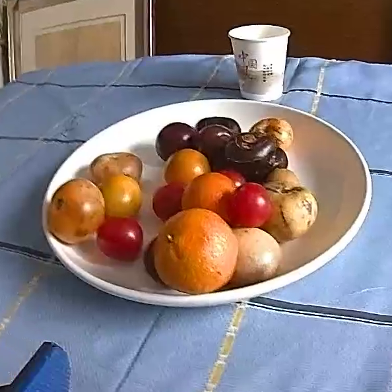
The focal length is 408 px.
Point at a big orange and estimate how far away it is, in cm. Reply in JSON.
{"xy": [196, 251], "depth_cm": 21.0}
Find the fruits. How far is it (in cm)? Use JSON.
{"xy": [198, 197], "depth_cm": 26.6}
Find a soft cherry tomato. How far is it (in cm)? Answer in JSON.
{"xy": [120, 238], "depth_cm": 27.0}
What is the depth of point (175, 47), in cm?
129.7
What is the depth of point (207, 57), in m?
0.613
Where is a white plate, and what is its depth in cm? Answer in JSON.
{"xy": [336, 151], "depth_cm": 33.9}
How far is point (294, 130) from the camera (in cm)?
37.8
